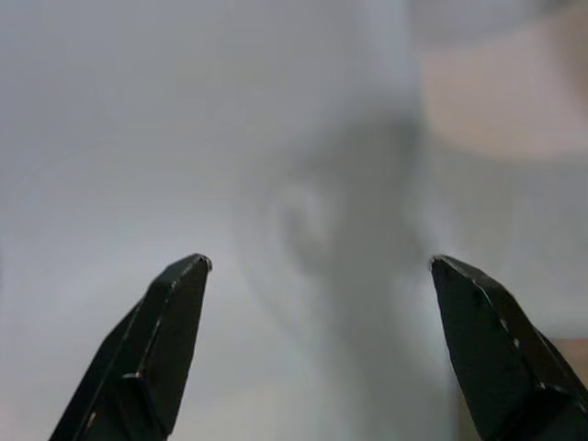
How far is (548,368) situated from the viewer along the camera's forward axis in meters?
0.067

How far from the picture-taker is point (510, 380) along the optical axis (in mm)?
71

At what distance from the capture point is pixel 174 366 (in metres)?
0.082

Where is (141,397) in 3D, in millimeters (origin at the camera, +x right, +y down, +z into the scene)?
(-29, 33, 69)

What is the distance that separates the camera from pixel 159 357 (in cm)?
7.4

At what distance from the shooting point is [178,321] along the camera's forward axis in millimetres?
85

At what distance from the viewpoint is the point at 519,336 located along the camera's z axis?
73 mm

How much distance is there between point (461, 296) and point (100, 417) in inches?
3.18

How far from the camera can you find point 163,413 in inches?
3.00

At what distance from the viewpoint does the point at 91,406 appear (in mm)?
62

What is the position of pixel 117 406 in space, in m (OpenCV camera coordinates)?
(-0.032, 0.033, 0.066)

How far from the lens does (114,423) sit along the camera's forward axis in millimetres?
65

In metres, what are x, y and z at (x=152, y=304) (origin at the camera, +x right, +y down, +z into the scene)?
(-0.031, 0.018, 0.080)
